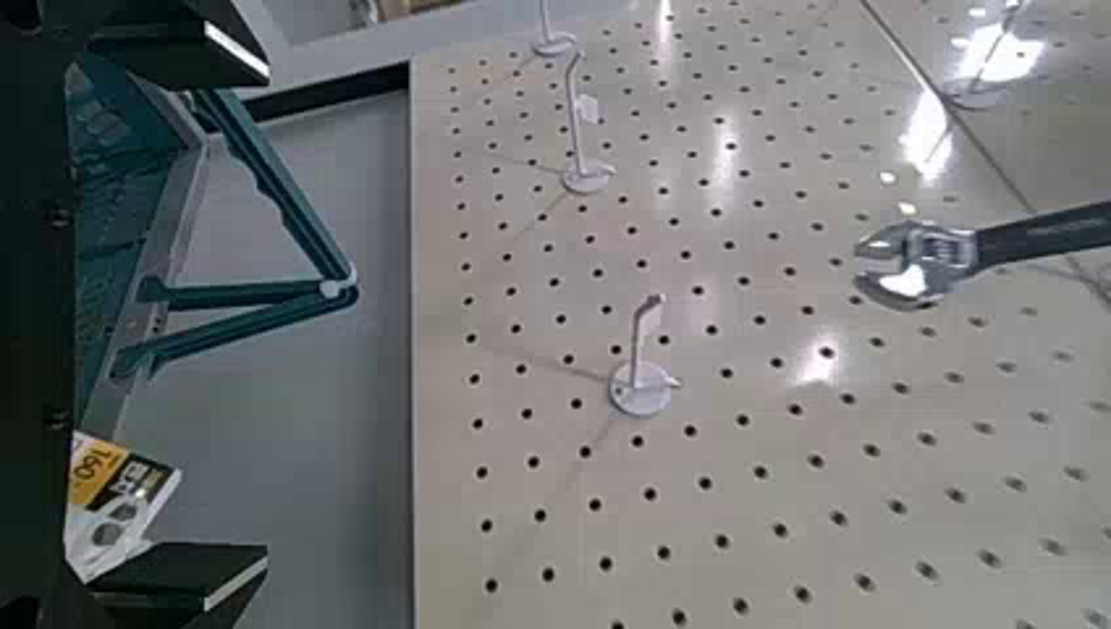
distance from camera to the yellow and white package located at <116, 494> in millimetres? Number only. 243
